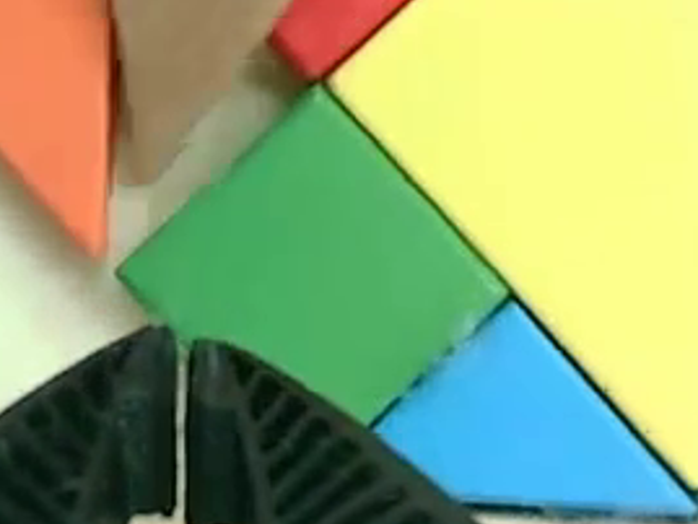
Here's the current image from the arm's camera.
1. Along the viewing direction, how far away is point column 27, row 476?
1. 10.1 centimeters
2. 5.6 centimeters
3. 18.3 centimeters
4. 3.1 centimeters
1
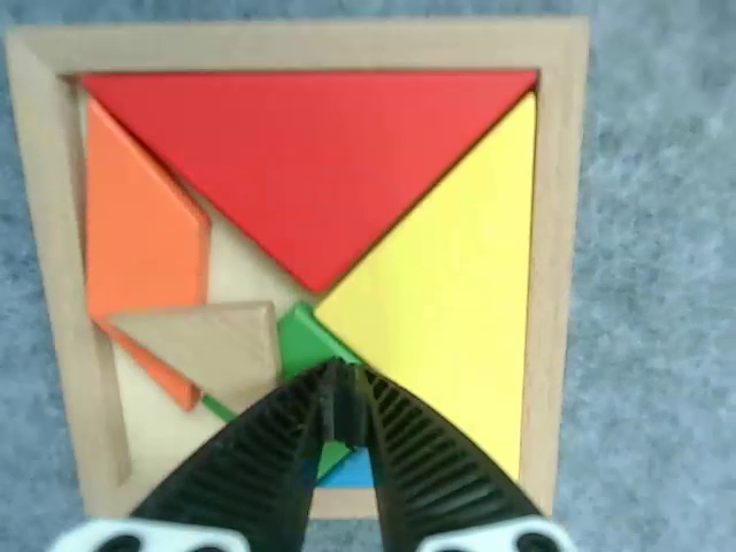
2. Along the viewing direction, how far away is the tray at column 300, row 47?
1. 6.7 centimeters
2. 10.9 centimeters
2
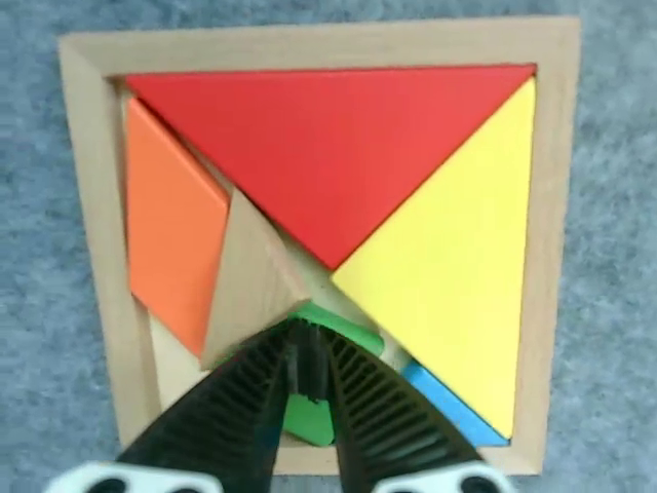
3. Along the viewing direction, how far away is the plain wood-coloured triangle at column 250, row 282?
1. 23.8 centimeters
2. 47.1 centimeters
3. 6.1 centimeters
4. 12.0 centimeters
4
